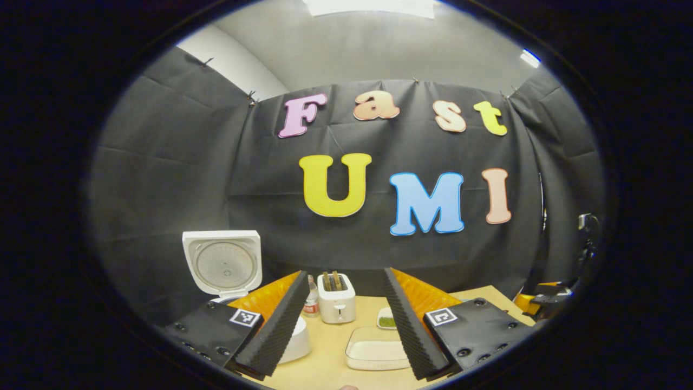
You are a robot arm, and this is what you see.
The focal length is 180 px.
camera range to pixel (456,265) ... 701 mm
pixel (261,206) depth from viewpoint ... 896 mm
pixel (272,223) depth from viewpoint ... 881 mm
